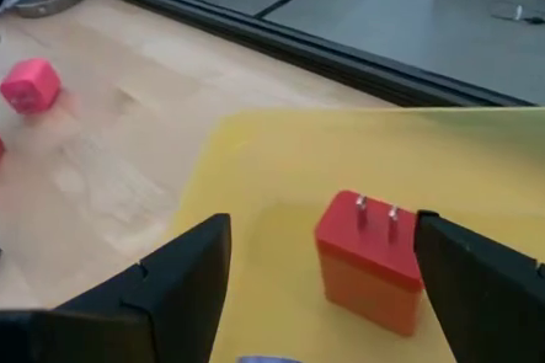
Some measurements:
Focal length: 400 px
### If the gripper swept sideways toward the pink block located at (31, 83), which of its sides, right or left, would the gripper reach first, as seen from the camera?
right

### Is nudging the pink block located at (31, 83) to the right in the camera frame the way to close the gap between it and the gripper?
yes

